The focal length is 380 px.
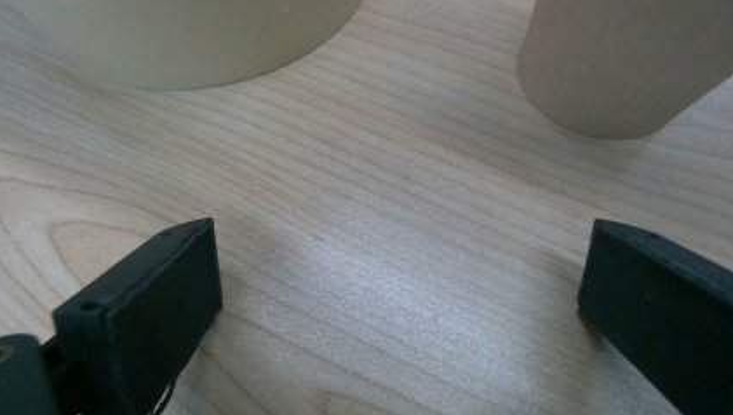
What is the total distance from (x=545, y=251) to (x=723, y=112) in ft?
0.274

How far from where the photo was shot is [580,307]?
0.313 feet

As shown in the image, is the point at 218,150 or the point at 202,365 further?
the point at 218,150

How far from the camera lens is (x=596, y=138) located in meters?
0.119

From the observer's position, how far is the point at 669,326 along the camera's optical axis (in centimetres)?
6.4

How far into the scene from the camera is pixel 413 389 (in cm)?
8.9

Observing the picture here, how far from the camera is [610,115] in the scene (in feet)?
0.357

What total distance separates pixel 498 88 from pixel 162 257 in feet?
0.374

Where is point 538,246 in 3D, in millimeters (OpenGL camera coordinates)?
(47, -11, -104)

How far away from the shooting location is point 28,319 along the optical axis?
97 millimetres

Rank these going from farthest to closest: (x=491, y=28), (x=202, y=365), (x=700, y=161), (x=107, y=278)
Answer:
1. (x=491, y=28)
2. (x=700, y=161)
3. (x=202, y=365)
4. (x=107, y=278)

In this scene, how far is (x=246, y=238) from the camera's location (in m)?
0.106

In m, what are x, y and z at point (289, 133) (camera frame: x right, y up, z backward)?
(-0.025, 0.024, -0.121)

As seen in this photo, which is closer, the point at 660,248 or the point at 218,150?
the point at 660,248

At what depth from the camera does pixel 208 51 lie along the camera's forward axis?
11.6 centimetres

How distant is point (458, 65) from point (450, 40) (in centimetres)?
1.3

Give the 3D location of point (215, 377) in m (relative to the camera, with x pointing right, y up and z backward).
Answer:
(-0.036, -0.041, -0.091)

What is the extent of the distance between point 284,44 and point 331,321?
91mm

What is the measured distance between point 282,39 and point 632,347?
0.125 metres

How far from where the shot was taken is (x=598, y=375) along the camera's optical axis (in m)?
0.090

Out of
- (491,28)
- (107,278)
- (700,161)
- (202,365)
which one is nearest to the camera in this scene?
(107,278)

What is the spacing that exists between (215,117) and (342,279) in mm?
69

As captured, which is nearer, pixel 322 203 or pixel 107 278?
pixel 107 278
